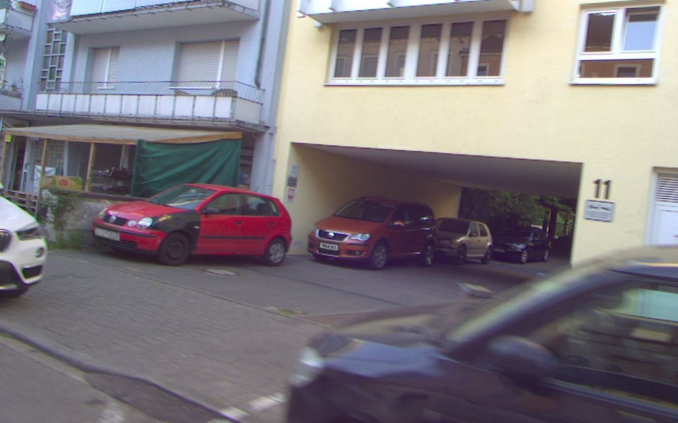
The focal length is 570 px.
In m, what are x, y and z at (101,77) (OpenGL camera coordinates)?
(-7.50, 4.14, -19.31)

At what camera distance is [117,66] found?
18.7m

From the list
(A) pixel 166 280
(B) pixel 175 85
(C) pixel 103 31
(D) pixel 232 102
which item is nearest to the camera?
(A) pixel 166 280

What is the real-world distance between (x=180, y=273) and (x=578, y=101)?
24.1ft

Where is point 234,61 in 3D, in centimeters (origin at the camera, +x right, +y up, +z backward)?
(-273, 385, -1557)

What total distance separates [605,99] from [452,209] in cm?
1170

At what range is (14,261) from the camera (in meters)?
6.10

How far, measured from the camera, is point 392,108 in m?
12.1

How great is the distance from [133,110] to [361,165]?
20.6 ft

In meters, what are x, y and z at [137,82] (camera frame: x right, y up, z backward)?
(-5.88, 3.70, -17.74)

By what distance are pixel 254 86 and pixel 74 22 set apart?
7160mm

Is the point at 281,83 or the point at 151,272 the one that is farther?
the point at 281,83

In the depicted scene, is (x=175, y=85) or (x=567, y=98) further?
(x=175, y=85)

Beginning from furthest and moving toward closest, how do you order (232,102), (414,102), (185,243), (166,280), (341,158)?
(341,158) → (232,102) → (414,102) → (185,243) → (166,280)

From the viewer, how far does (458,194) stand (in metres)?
21.1

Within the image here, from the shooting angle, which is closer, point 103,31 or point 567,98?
point 567,98

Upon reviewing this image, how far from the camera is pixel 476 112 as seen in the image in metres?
10.8

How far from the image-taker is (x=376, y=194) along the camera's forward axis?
16881 millimetres

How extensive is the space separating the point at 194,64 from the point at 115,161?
6.66 metres

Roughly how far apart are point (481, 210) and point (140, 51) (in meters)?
13.5

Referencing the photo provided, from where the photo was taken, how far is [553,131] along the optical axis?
9.86m

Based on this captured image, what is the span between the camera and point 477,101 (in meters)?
10.8

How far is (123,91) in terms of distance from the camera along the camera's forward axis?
1817cm
